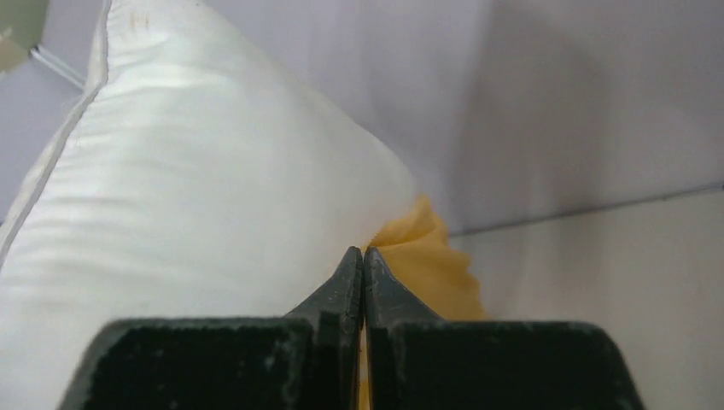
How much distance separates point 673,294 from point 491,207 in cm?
35.6

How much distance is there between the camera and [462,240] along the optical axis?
3.037 feet

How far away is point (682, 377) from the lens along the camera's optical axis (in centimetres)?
50.7

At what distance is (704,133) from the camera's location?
1.830 feet

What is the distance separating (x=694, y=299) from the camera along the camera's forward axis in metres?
0.547

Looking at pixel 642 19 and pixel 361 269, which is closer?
pixel 361 269

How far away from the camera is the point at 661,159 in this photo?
2.012 ft

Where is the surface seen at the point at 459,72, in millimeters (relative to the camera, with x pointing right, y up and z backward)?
(154, 217, -597)

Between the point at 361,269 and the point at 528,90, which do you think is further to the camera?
the point at 528,90

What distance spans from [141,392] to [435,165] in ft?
2.534

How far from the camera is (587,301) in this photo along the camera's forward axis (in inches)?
25.40

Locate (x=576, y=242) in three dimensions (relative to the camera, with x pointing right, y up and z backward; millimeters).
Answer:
(419, -72, -723)

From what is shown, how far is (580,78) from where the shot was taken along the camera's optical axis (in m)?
0.547

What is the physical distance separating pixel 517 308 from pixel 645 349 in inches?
8.34

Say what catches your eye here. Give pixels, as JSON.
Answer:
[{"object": "pillow", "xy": [196, 214]}]

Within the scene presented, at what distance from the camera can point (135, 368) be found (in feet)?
0.103

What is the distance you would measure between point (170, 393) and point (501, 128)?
0.697 metres

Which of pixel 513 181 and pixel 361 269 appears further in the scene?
pixel 513 181
